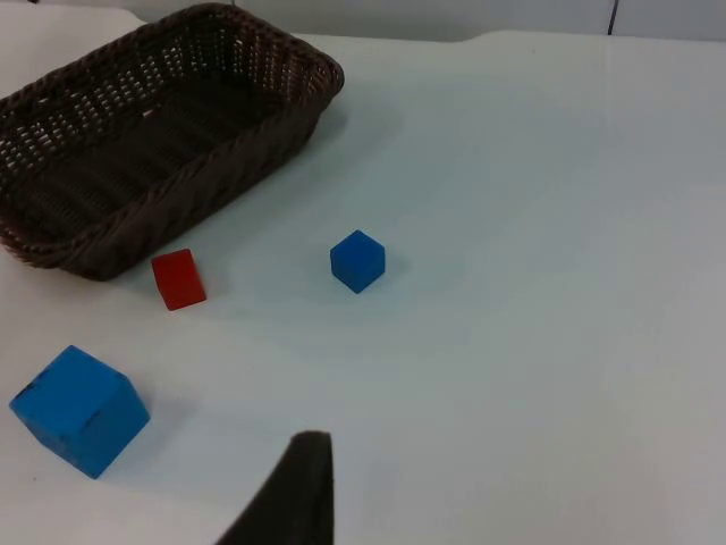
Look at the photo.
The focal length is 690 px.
Question: How much distance separates the camera from pixel (710, 494)?
Answer: 39.4 cm

Question: Order pixel (93, 184) and pixel (606, 268) by distance to the camera: which is closest?
Answer: pixel (606, 268)

Question: Pixel (93, 184) and pixel (710, 494): distance?
Answer: 50.6 cm

